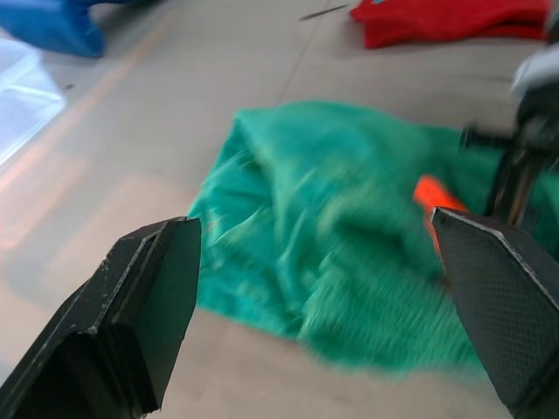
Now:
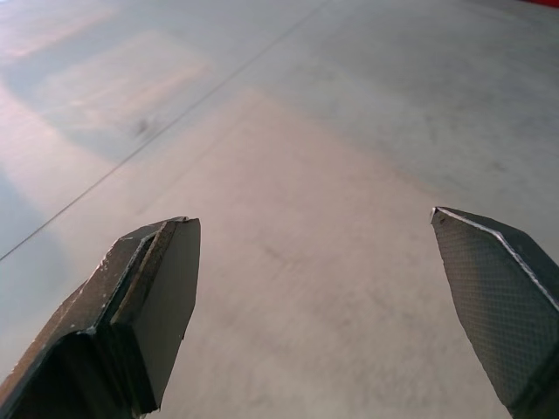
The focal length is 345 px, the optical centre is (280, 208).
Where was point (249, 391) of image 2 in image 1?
out of view
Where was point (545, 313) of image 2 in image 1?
on the gripper
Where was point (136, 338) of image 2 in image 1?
on the gripper
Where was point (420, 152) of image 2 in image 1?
hidden
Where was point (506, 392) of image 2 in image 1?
on the gripper
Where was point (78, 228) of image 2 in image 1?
out of view
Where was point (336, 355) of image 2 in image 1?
out of view
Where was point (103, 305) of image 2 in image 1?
on the gripper
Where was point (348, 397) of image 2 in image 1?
out of view
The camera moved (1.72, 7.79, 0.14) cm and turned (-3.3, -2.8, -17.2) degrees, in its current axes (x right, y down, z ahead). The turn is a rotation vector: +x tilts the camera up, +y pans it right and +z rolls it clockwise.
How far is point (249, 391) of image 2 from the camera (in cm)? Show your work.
Match in image 1: out of view, so can't triangulate
Depth: about 15.2 cm
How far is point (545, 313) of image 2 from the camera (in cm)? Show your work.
Match in image 1: it moves with the camera, so can't triangulate
Depth: about 6.1 cm
